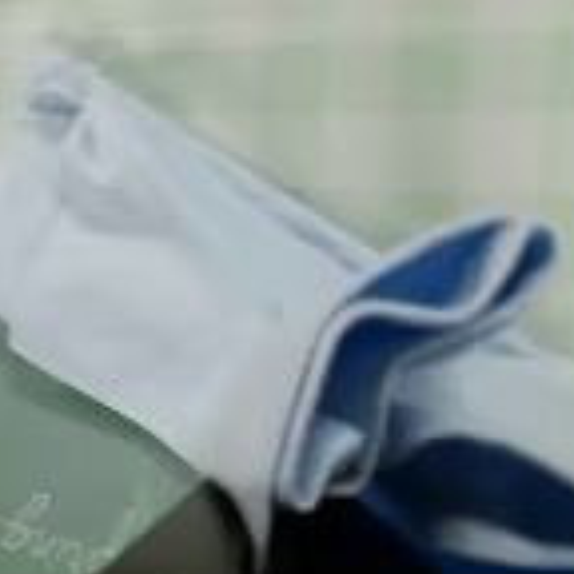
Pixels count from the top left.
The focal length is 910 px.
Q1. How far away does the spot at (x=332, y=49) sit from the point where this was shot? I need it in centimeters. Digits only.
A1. 48.6

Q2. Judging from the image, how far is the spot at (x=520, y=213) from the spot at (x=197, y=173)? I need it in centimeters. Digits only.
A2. 17.6

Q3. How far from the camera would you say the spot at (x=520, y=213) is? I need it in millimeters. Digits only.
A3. 430

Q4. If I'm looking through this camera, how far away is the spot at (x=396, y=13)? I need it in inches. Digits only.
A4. 18.5

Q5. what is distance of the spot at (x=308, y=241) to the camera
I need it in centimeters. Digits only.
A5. 47.2

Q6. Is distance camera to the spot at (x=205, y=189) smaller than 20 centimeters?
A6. No.

